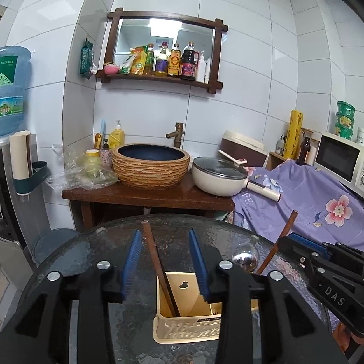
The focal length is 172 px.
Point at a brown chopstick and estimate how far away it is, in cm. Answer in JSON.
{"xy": [156, 257], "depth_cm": 19.0}
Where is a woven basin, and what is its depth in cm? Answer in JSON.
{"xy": [151, 165], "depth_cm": 68.1}
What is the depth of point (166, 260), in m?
0.42
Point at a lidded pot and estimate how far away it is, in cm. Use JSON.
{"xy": [219, 175], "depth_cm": 70.7}
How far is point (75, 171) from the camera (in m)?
0.69
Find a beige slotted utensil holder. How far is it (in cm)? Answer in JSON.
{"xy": [183, 325], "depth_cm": 16.2}
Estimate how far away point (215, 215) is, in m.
0.80
